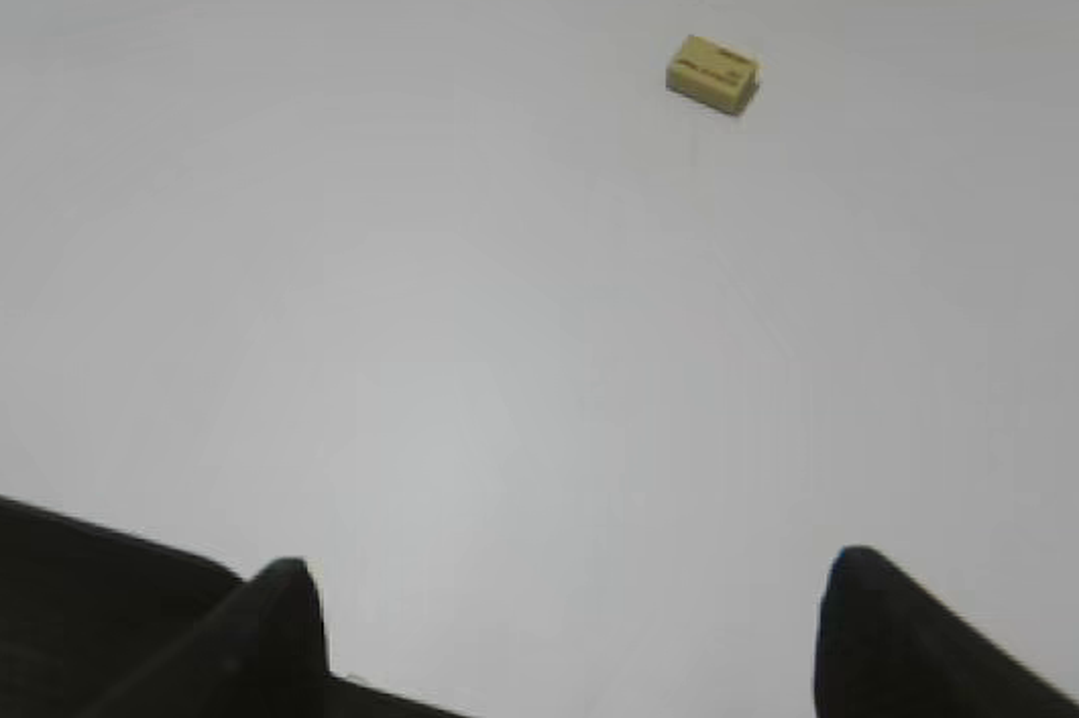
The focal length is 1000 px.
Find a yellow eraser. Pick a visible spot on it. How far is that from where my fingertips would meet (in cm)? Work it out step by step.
Where the fingertips would meet: pixel (578, 631), depth ≈ 12.1 cm
Yellow eraser: pixel (713, 74), depth ≈ 39.7 cm
Ahead = object depth - fingertip depth = 39.7 - 12.1 = 27.6 cm
Right of the fingertips ≈ 5.1 cm
Down from the fingertips ≈ -16.3 cm
Distance = √(ahead² + right² + down²) = √(27.6² + 5.1² + (-16.3)²) = 32.5 cm
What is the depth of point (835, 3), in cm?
42.8
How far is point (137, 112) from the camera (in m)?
0.40
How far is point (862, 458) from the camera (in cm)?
33.9
